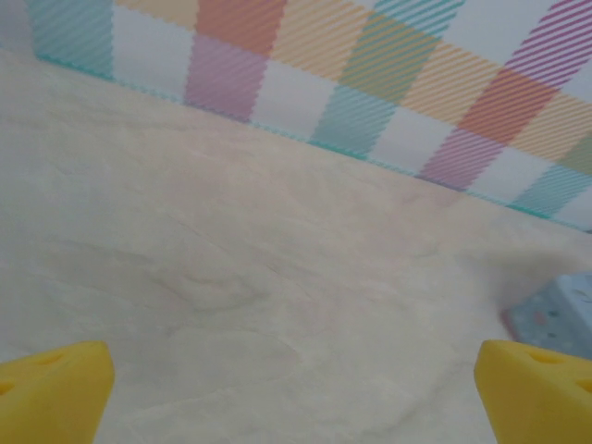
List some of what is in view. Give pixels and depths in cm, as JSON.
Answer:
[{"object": "tin", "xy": [555, 319], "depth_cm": 33.8}, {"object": "checked wall", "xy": [370, 83], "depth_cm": 44.5}]

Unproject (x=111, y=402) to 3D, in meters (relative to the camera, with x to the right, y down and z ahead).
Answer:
(-0.111, 0.111, 0.223)

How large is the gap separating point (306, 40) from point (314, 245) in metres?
0.23

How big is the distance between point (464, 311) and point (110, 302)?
0.34 metres

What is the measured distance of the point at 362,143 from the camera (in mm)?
506

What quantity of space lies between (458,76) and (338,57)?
0.488 feet

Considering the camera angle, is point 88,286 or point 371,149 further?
point 371,149

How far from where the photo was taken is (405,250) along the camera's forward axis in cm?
41.1

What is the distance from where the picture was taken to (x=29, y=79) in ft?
1.24

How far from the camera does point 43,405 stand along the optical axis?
0.07 meters

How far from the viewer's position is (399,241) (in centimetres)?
41.6

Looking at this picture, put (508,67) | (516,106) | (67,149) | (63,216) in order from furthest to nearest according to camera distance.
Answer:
(516,106) → (508,67) → (67,149) → (63,216)

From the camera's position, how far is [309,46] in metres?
0.41

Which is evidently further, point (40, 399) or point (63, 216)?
point (63, 216)

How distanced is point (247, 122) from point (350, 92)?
0.14 metres

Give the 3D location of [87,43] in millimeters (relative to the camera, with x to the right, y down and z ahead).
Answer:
(-234, -208, 414)

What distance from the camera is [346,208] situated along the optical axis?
16.61 inches

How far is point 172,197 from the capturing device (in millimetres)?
343
